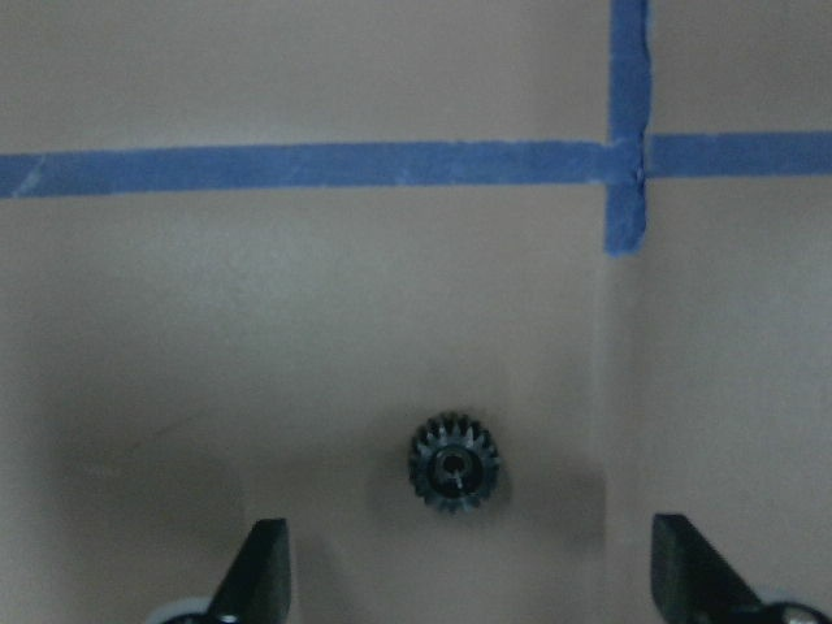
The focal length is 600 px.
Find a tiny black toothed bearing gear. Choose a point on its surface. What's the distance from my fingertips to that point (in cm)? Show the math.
Where the fingertips would meet: at (466, 530), depth ≈ 16.0 cm
Tiny black toothed bearing gear: at (455, 460), depth ≈ 14.7 cm
Forward = object depth - fingertip depth = 14.7 - 16.0 = -1.3 cm
Right of the fingertips ≈ -0.4 cm
Down from the fingertips ≈ -2.2 cm
Straight-line distance = √(forward² + right² + down²) = √((-1.3)² + (-0.4)² + (-2.2)²) = 2.6 cm
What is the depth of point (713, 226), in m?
0.144
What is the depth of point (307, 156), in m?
0.141
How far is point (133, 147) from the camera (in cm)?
14.1
